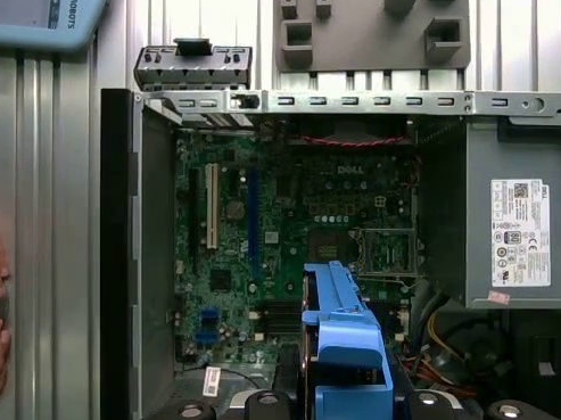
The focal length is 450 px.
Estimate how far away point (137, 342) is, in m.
0.313
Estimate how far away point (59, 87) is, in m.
0.483
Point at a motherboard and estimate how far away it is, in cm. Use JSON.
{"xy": [270, 206], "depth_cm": 46.5}
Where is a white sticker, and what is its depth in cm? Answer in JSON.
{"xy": [520, 200], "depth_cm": 32.4}
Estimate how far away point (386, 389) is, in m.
0.119
